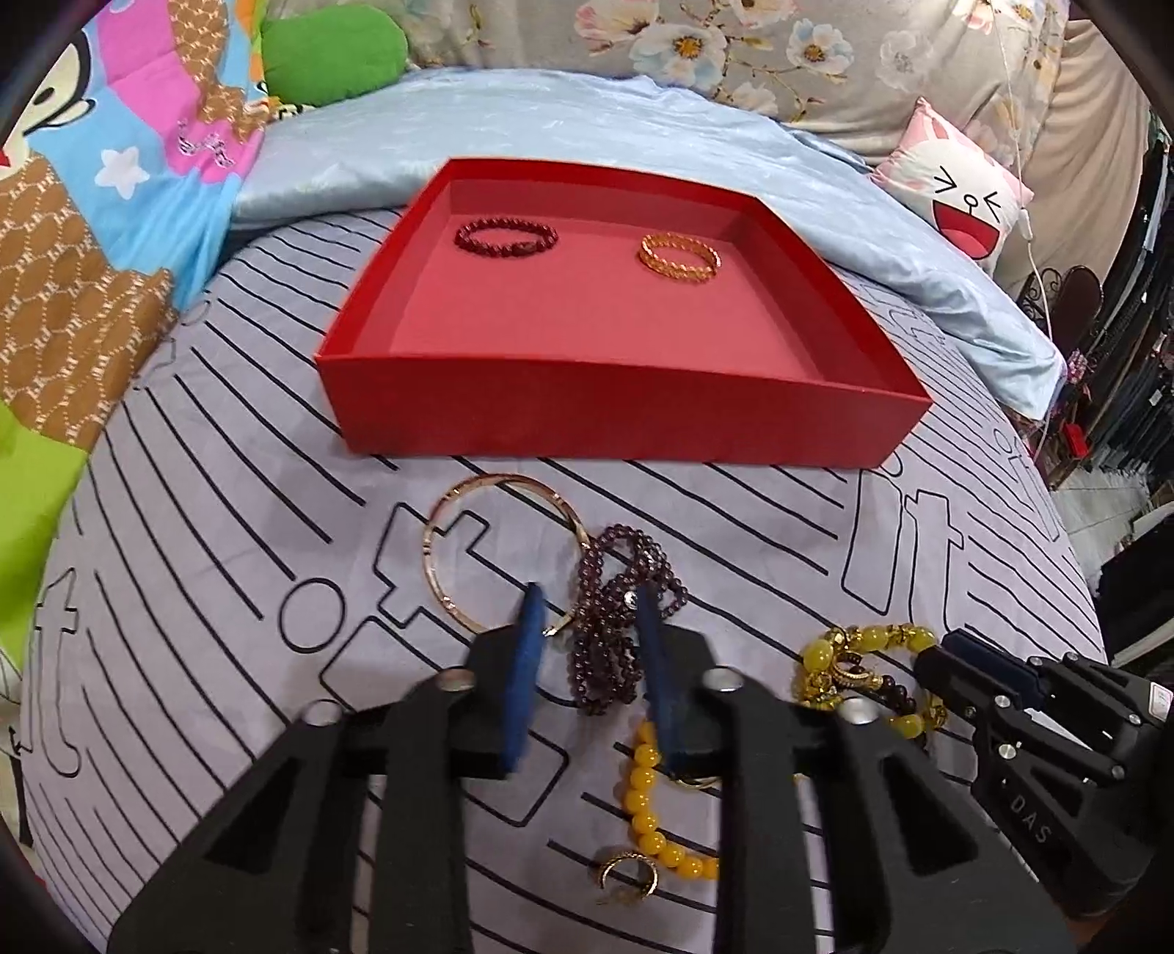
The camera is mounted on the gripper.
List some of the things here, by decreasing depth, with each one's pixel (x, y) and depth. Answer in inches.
light blue blanket: [379, 148], 11.5 in
gold ring: [646, 255], 10.7 in
dark red bead necklace: [464, 238], 10.1 in
red box: [577, 348], 8.3 in
gold ring: [538, 489], 6.3 in
yellow bead bracelet: [831, 663], 5.3 in
gold ring: [841, 676], 5.2 in
dark red bead necklace: [606, 667], 5.0 in
yellow bead bracelet: [651, 842], 3.7 in

